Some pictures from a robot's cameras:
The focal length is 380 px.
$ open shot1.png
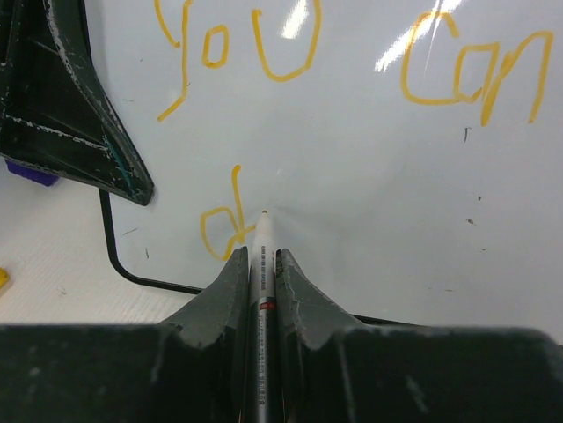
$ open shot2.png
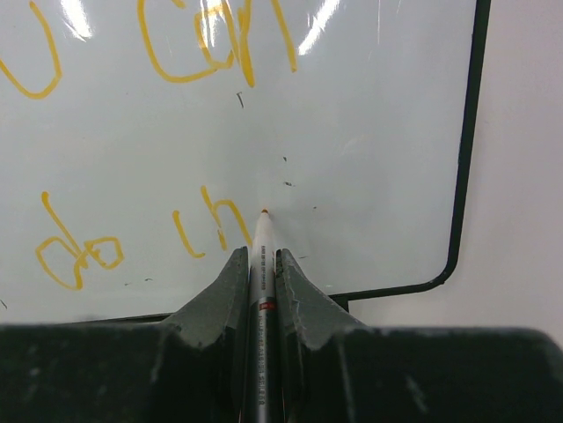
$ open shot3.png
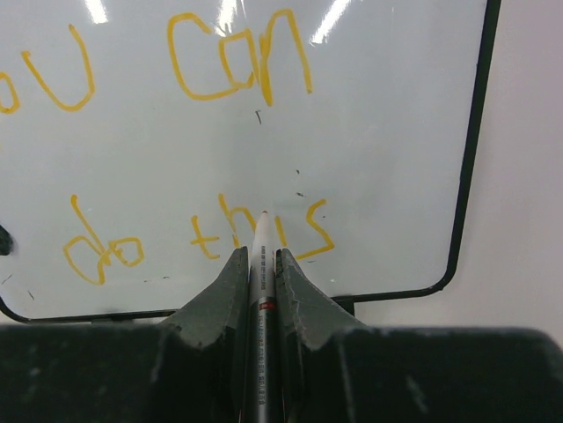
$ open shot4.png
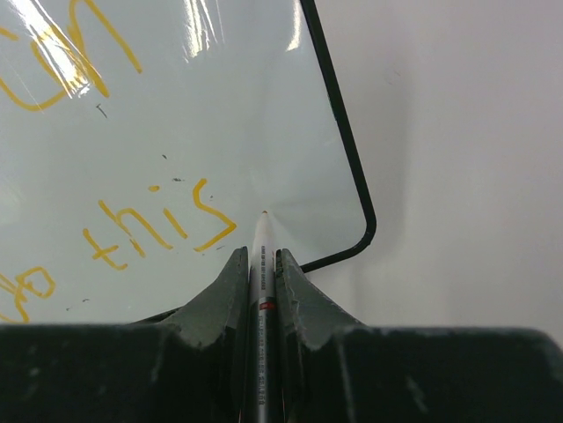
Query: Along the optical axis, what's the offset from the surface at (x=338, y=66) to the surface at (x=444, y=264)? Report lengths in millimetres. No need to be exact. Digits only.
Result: -88
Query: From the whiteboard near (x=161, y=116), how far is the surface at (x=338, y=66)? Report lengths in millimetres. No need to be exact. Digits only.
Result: 204
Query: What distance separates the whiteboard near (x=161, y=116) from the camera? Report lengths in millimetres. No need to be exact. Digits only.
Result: 181
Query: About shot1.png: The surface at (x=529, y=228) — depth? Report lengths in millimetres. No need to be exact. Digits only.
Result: 214
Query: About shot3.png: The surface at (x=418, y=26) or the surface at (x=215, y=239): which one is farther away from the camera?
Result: surface at (x=215, y=239)
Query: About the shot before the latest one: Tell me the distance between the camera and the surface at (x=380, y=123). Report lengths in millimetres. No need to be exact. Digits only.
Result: 205
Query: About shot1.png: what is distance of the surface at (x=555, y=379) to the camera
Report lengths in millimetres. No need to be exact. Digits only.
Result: 32
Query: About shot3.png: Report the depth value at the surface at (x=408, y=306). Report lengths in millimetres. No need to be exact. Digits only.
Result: 281
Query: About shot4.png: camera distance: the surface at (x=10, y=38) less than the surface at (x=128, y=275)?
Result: Yep.
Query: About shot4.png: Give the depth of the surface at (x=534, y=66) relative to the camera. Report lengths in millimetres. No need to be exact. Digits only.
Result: 296
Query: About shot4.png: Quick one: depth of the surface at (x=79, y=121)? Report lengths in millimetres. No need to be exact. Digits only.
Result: 179
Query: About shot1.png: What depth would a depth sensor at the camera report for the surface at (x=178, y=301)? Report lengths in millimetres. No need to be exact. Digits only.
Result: 269
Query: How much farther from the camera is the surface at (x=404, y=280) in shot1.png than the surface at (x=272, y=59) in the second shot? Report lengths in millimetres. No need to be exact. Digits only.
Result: 61
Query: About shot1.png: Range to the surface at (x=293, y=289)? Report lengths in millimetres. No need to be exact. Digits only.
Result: 100
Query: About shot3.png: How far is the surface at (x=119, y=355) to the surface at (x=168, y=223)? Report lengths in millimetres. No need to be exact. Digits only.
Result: 206
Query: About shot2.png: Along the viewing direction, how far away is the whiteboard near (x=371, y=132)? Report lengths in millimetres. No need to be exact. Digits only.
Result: 197
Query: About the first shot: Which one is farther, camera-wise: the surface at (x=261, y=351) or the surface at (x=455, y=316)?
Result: surface at (x=455, y=316)
